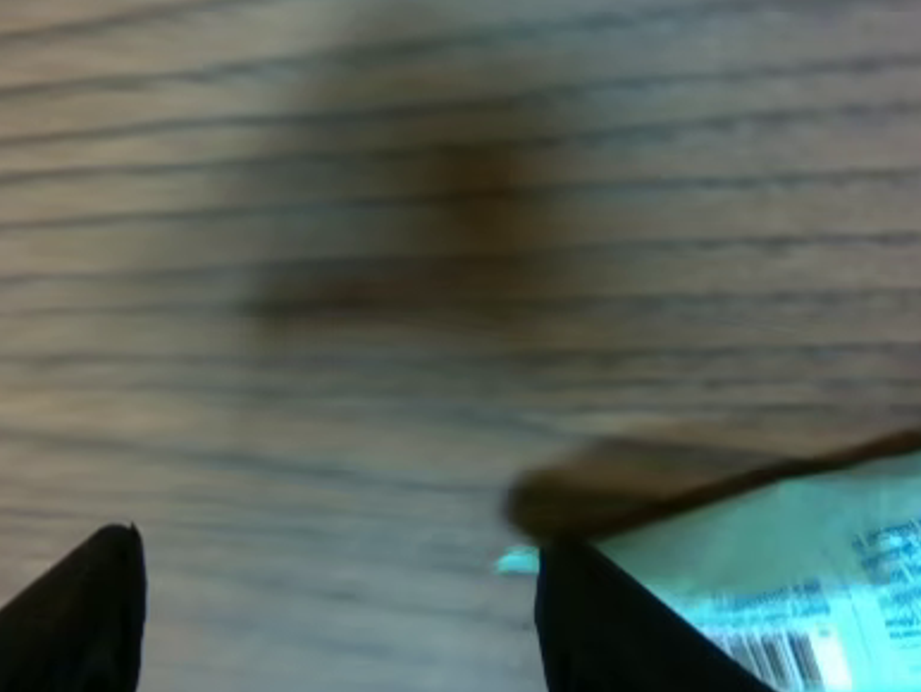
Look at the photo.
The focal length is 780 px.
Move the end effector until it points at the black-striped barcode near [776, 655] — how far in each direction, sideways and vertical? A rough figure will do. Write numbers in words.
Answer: Right three inches, then down one inch.
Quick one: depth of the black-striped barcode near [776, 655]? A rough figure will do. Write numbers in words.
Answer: Five inches.
